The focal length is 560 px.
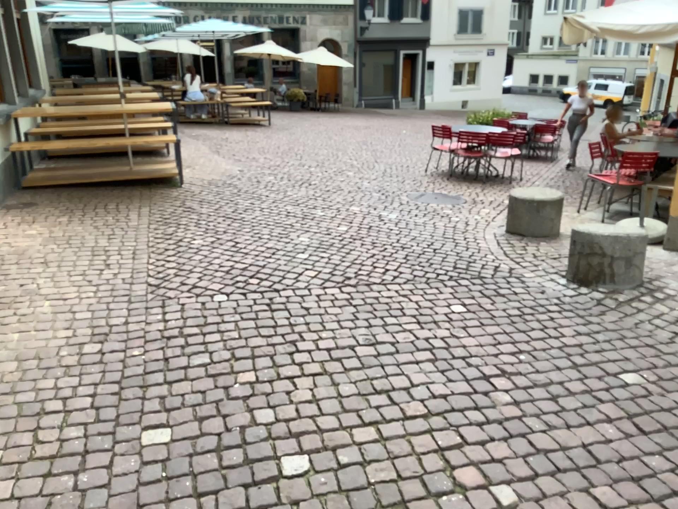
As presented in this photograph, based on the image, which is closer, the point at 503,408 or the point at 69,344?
the point at 503,408

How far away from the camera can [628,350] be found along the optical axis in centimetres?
301

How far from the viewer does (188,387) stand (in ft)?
8.57

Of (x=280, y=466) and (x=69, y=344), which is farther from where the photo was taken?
(x=69, y=344)

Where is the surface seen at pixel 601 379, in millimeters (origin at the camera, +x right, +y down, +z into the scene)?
(1308, 606, 2727)

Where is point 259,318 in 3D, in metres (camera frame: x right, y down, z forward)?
(-0.44, 0.38, 3.33)

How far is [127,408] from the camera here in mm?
2443

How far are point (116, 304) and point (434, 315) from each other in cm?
197

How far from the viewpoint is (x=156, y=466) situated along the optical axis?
6.88 ft

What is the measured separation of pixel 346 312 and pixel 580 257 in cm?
179

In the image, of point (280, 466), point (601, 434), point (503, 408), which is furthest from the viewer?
point (503, 408)

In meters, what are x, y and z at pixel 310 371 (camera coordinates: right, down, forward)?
(-0.12, 0.57, 2.75)

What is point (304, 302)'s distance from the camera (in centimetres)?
357

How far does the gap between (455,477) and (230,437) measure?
35.2 inches

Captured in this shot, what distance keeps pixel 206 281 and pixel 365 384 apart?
1671mm

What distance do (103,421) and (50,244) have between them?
2690mm

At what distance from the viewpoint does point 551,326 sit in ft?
10.9

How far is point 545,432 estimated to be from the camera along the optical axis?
2320 mm

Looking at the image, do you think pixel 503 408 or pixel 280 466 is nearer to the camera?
pixel 280 466

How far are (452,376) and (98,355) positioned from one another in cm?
181

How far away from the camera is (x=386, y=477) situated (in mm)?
2053

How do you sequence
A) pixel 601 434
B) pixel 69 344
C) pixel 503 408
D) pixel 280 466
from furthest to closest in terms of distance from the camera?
pixel 69 344, pixel 503 408, pixel 601 434, pixel 280 466

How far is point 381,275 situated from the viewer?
13.4ft
